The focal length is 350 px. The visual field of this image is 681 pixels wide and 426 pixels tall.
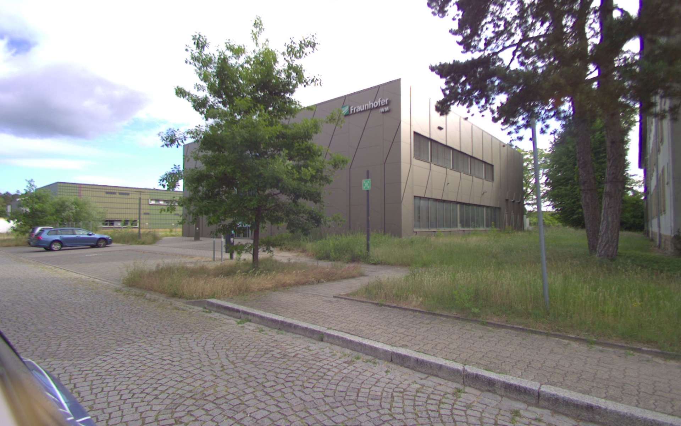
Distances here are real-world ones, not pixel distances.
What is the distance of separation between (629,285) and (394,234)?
15.7 meters

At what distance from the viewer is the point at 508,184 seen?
3867 cm

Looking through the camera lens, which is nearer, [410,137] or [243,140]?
[243,140]

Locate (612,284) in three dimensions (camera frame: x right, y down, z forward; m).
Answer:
(4.65, 1.19, 5.94)

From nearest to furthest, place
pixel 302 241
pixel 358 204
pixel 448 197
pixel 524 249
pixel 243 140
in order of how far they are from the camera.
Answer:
pixel 243 140 < pixel 524 249 < pixel 302 241 < pixel 358 204 < pixel 448 197

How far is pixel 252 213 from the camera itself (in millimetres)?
11467

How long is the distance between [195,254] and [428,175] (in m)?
15.6

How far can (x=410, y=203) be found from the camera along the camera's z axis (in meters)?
21.8

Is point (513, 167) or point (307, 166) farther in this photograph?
point (513, 167)

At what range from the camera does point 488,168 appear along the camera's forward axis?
112 feet

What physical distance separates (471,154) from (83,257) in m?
28.5

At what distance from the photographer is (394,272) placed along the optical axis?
1078cm

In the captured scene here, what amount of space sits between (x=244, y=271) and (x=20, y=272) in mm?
8204

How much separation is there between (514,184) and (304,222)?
121 feet

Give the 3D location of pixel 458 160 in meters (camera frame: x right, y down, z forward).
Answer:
(9.96, -4.04, 28.57)

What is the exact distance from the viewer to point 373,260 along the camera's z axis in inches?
523

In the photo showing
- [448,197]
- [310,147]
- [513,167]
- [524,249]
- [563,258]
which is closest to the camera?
[310,147]

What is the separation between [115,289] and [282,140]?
575 cm

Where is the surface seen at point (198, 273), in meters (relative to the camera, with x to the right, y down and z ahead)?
(-3.68, 1.61, 9.51)

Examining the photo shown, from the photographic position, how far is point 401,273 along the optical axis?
1065 centimetres

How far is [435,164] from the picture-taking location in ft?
81.1

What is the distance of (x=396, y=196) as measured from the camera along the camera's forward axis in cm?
2130

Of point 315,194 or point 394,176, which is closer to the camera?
point 315,194
